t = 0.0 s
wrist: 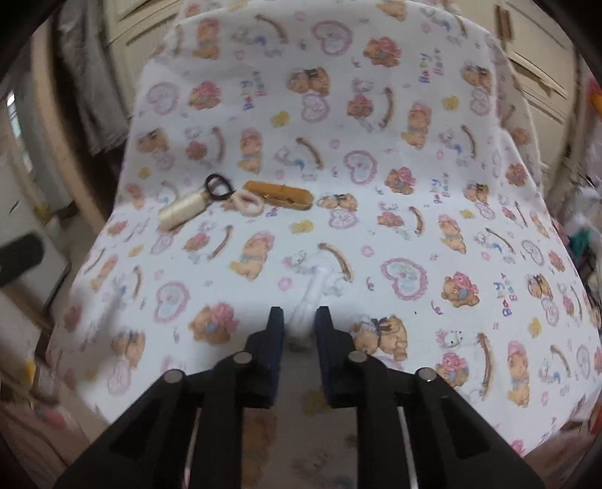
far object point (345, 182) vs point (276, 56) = point (345, 182)
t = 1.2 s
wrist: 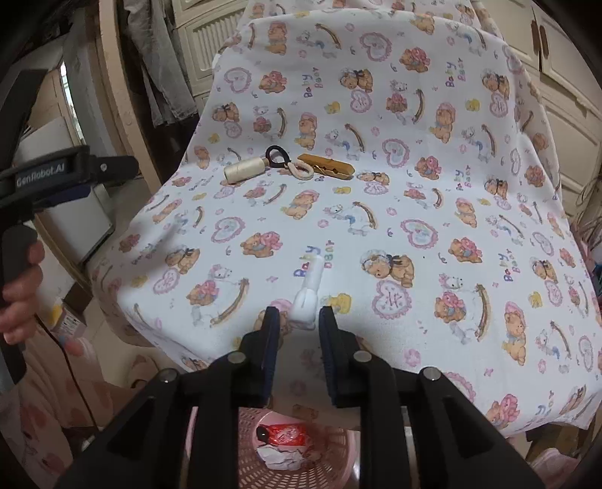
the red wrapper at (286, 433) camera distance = 38 cm
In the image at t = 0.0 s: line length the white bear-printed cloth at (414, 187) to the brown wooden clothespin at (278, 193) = 14 cm
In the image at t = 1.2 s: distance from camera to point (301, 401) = 10 cm
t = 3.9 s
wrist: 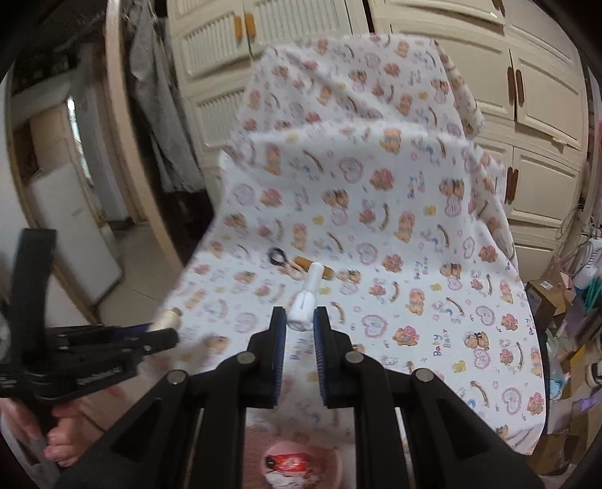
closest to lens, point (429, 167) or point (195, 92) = point (429, 167)
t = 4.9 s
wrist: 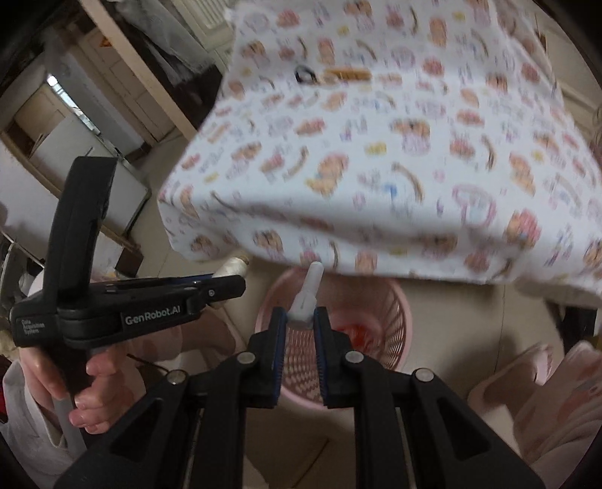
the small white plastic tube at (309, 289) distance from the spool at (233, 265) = 8 cm
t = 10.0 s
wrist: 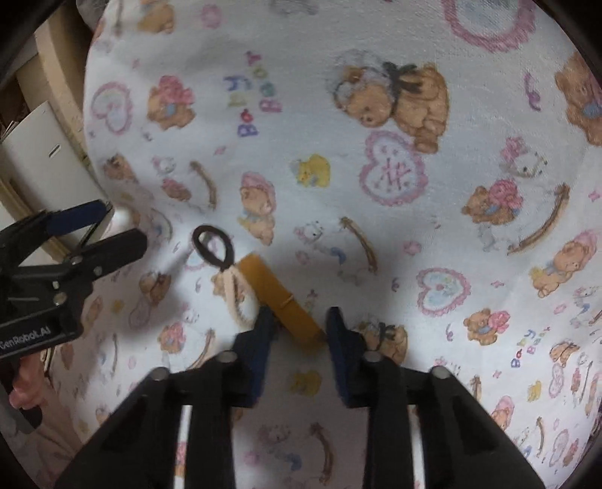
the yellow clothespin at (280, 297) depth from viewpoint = 12 cm
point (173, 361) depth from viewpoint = 12 cm
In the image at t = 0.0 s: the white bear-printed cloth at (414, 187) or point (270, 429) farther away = the white bear-printed cloth at (414, 187)
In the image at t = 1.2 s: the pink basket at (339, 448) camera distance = 25 cm
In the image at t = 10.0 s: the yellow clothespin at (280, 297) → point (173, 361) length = 9 cm
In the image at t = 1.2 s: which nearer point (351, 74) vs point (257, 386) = point (257, 386)
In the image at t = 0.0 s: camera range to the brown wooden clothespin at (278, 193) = 20 cm
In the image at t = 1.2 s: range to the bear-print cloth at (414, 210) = 19 cm
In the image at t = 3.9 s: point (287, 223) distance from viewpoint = 36 cm
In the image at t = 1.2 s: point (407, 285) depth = 14 cm
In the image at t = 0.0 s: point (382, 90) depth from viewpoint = 16 cm
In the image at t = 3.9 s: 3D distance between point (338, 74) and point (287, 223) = 33 cm
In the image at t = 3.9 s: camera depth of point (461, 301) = 26 cm
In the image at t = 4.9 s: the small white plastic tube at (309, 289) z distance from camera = 14 cm
